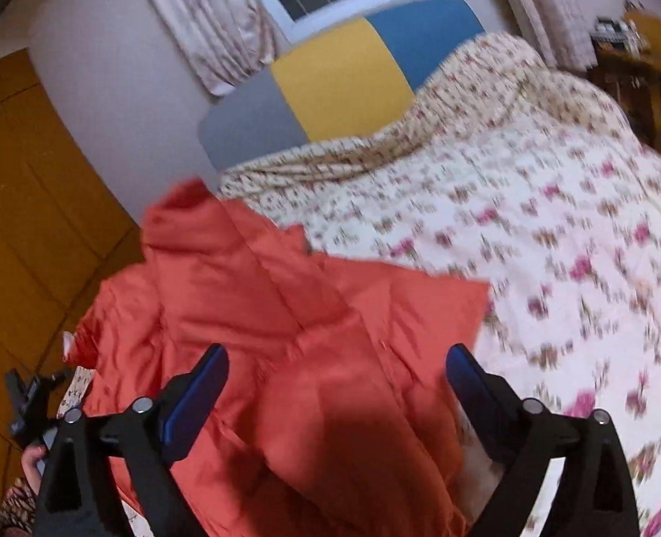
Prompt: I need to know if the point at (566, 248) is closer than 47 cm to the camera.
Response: Yes.

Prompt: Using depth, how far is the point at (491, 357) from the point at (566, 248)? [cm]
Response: About 13.2 cm.

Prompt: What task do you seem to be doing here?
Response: I seem to be handling or folding a red puffy garment on a bed.

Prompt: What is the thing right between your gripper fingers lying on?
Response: On the bed

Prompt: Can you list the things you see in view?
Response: I see a red puffy jacket-like garment, a bed with floral bedding, a headboard with grey, yellow and blue sections, curtains, a window, a brown wooden panel, part of a hand and another dark gripper.

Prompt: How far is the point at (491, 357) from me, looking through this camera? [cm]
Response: About 17.9 cm.

